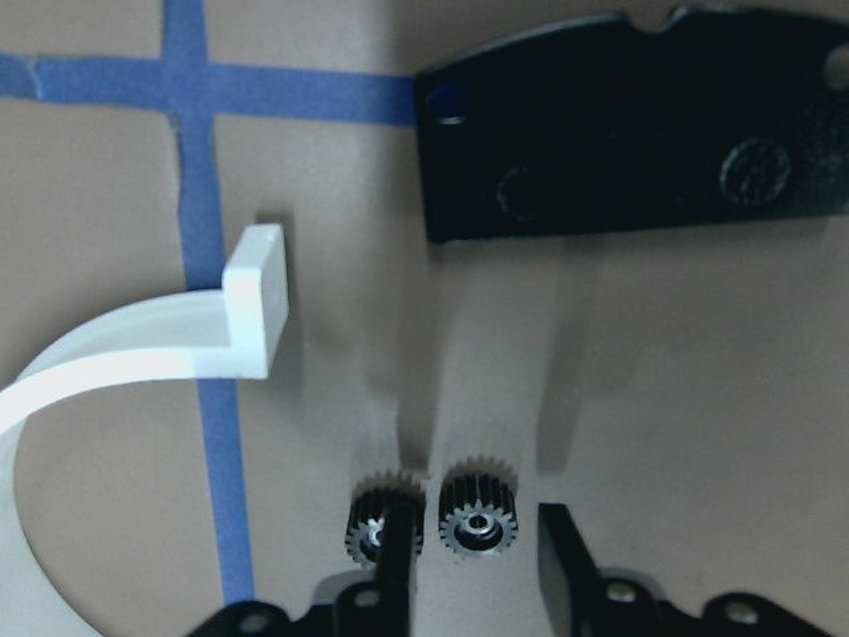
Input: In this image, how far are the gripper's fingertips from the small black gear at (479,524) in cm?
Output: 0.9 cm
